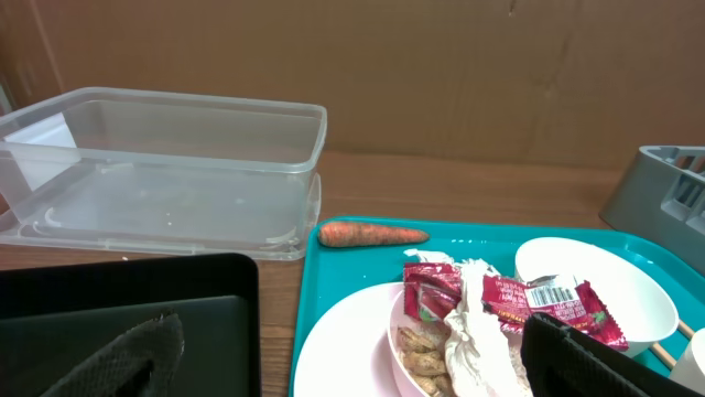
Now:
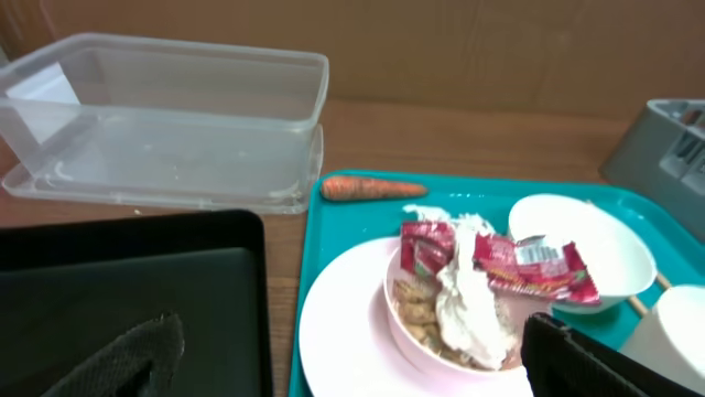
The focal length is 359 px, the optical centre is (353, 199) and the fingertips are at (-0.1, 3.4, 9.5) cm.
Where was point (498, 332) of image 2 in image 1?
[516, 385]
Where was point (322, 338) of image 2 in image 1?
[320, 388]
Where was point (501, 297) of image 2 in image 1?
[516, 344]
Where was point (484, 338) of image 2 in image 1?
[500, 390]
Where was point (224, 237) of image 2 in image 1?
[215, 283]
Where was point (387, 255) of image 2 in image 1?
[389, 299]
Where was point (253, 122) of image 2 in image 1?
[251, 165]
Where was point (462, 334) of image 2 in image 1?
[476, 386]
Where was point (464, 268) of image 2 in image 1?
[474, 309]
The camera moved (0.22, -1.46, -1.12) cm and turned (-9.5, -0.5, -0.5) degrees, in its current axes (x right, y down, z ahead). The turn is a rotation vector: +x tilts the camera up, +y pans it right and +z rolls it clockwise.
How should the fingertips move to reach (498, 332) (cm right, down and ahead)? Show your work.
Match in image 1: (516, 385)
Lens distortion: small
With the camera's turn undone = (516, 385) rotated by (9.5, 0.5, 0.5) degrees = (507, 317)
Disparity in y = 317 - 332 = -15 px
Pixels from centre = 317 - 199 = 118 px
Depth = (focal length * move down - pixels from centre * move ahead) / disparity = (359 * (-1.46) - 118 * (-1.12)) / (-15) = (-524.14 - (-132.16)) / (-15) = -391.98 / (-15) = 26.1 cm
Right of the camera = (x - centre x) * depth / focal length = (498 - 353) * 26.1 / 359 = 10.5 cm
Down from the camera = (y - centre y) * depth / focal length = (332 - 199) * 26.1 / 359 = 9.7 cm
From the fingertips = (right, down, depth) - fingertips = (10.5, 9.7, 26.1) - (-0.1, 3.4, 9.5) = (10.6, 6.3, 16.6) cm
Between the fingers? no
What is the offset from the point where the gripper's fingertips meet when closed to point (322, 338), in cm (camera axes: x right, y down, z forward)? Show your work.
Match in image 1: (320, 388)
Lens distortion: small, but there's too little parallax to triangulate reliably
Depth by eye ≈ 25.8 cm
Right of the camera = (x - centre x) * depth / focal length = (322 - 353) * 25.8 / 359 = -2.2 cm
Down from the camera = (y - centre y) * depth / focal length = (338 - 199) * 25.8 / 359 = 10.0 cm
From the fingertips = (right, down, depth) - fingertips = (-2.2, 10.0, 25.8) - (-0.1, 3.4, 9.5) = (-2.1, 6.6, 16.3) cm
Between the fingers? no
